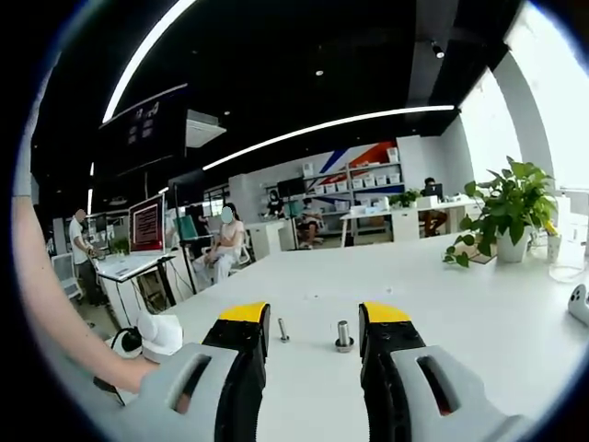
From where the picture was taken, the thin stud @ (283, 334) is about 0.3 meters away.
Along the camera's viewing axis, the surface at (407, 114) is 4.1 meters out.
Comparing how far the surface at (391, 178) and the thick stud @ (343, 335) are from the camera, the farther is the surface at (391, 178).
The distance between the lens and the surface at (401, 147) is 4.8 meters.
